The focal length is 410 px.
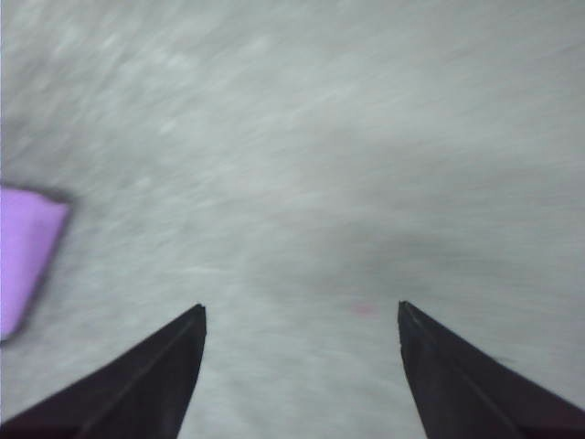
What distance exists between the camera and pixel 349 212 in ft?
1.011

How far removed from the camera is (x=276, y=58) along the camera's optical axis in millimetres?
362

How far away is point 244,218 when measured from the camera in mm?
317

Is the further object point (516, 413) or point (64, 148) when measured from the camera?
point (64, 148)

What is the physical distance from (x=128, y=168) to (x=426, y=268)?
0.249 meters

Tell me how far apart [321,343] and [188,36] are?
0.296 m

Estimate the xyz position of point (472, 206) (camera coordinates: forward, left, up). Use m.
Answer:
(0.298, -0.123, 0.009)

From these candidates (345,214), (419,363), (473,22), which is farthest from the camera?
(473,22)

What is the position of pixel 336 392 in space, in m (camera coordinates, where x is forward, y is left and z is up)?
(0.270, -0.024, -0.113)

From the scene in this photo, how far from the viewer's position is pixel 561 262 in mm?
278

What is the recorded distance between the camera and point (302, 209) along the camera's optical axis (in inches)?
12.34

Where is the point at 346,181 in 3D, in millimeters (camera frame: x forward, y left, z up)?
(317, -36, 28)

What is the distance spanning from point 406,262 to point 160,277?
0.181m

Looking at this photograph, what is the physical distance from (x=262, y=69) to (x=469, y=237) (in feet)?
0.718

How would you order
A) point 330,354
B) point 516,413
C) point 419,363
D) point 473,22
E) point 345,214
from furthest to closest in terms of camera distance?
point 473,22
point 345,214
point 330,354
point 419,363
point 516,413

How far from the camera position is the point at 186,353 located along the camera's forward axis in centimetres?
10.6

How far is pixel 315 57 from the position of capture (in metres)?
0.357

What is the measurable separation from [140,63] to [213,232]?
183mm

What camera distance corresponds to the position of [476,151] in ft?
1.022

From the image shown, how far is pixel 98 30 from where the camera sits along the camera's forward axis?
399 millimetres

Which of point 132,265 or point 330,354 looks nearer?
point 330,354

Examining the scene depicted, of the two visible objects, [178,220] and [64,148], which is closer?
[178,220]

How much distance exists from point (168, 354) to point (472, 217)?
254 millimetres
